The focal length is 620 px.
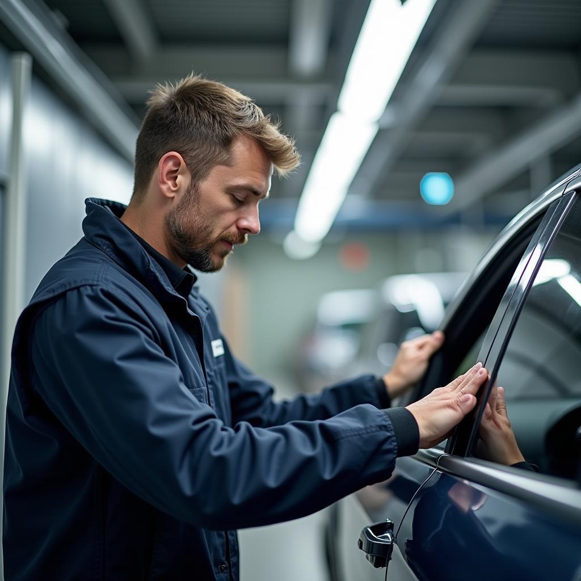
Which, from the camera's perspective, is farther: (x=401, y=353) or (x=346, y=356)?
(x=346, y=356)

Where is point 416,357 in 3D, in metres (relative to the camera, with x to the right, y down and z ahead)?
(0.39, 0.20, 1.90)

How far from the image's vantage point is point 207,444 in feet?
3.55

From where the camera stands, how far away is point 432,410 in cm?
123

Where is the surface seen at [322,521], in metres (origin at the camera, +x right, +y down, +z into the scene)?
(0.23, 1.66, 4.44)

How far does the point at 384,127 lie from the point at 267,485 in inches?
179

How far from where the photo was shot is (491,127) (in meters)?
6.98

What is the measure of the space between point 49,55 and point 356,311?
780 centimetres

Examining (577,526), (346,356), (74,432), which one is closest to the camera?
(577,526)

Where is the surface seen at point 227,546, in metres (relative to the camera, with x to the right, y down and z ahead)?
(-0.14, 0.59, 1.41)

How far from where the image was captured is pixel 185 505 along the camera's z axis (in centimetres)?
105

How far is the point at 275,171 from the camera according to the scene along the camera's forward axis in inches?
80.8

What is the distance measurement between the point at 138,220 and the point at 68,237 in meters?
2.04

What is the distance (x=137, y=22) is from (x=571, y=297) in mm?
3790

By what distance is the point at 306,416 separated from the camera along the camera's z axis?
6.25 feet

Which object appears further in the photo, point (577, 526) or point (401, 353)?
point (401, 353)

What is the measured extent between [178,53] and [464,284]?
3785 millimetres

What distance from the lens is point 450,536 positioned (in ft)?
3.46

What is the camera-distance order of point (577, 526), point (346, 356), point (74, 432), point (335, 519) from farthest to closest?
point (346, 356), point (335, 519), point (74, 432), point (577, 526)

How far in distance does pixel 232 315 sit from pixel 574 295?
12.1m

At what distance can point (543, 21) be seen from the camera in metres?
4.55

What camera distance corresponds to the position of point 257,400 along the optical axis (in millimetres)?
1918

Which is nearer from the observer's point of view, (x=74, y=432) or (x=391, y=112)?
(x=74, y=432)
